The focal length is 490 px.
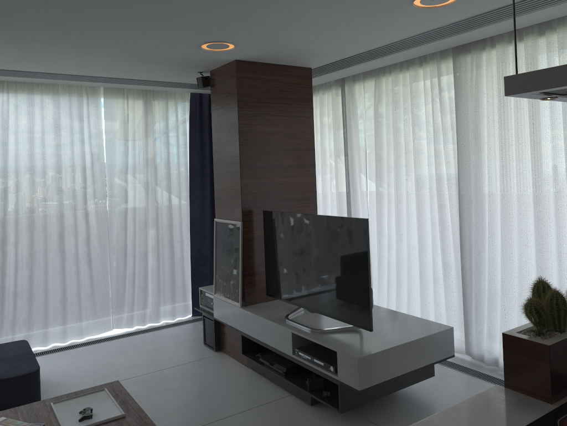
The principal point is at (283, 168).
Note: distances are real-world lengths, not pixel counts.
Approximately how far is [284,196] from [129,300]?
7.22 ft

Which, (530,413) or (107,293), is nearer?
(530,413)

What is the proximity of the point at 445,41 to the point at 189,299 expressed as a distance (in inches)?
152

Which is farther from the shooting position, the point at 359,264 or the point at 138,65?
the point at 138,65

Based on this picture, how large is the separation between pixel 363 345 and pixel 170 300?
297cm

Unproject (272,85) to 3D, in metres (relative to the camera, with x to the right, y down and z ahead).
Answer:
(-0.10, -0.73, 4.26)

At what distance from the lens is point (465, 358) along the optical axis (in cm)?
407

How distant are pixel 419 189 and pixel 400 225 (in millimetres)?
430

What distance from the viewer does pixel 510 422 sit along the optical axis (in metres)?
1.58

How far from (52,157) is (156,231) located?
131cm

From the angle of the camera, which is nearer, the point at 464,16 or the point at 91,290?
the point at 464,16

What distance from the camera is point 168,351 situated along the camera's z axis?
4482 mm

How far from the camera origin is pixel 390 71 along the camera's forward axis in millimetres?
4697

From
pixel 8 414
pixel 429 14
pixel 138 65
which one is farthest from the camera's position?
pixel 138 65

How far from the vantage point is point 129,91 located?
208 inches

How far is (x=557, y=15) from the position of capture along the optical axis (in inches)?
126

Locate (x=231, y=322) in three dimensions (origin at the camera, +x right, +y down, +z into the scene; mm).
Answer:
(-444, 1297, 4146)

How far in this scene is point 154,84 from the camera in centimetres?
499

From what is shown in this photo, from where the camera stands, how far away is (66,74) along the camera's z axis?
437cm

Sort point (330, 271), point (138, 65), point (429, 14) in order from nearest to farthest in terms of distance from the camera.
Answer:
point (429, 14), point (330, 271), point (138, 65)

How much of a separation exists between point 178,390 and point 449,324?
2.28 meters

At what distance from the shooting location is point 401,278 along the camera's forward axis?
461 centimetres

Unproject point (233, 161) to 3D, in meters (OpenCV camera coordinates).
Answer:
(-0.43, -0.07, 4.15)
